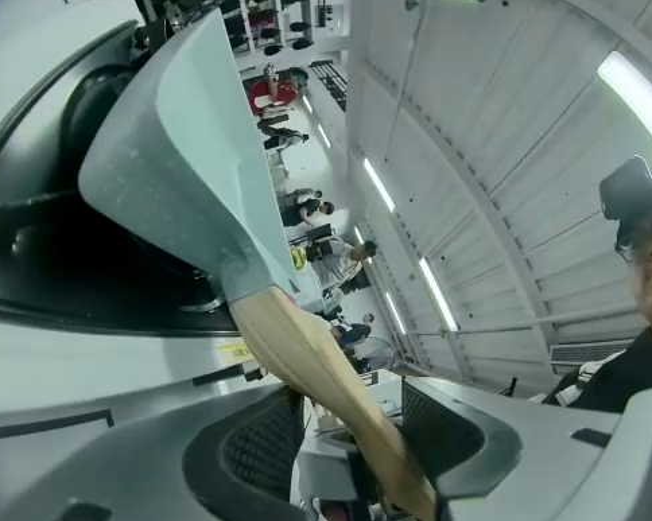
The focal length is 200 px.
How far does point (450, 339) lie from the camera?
294.9cm

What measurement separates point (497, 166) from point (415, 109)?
1.41m

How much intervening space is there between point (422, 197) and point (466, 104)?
151.2cm

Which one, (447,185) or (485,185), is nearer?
(485,185)

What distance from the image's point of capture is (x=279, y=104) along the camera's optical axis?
231.8 cm

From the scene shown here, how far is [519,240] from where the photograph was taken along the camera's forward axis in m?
1.49

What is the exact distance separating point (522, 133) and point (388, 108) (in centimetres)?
227.1

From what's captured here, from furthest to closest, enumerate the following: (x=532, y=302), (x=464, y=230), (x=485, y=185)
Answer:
(x=464, y=230), (x=485, y=185), (x=532, y=302)

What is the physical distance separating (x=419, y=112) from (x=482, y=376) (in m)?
4.08

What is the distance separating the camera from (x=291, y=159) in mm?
5114

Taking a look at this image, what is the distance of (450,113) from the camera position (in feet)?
5.90

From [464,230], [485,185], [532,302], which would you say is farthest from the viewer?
[464,230]

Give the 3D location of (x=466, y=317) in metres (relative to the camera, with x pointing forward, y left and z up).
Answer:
(2.597, -2.135, -0.841)

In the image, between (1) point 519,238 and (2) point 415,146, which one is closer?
(1) point 519,238

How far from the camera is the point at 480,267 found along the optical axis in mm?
2119

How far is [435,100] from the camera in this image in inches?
75.24

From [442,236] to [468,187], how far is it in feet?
3.44

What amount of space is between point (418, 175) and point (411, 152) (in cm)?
36.5

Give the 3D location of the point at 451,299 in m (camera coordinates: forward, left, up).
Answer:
(2.857, -2.010, -0.605)

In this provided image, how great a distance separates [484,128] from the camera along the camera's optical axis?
1.48 m

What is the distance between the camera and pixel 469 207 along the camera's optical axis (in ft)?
6.71

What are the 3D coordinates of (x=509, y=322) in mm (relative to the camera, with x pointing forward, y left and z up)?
(1794, -2180, -706)
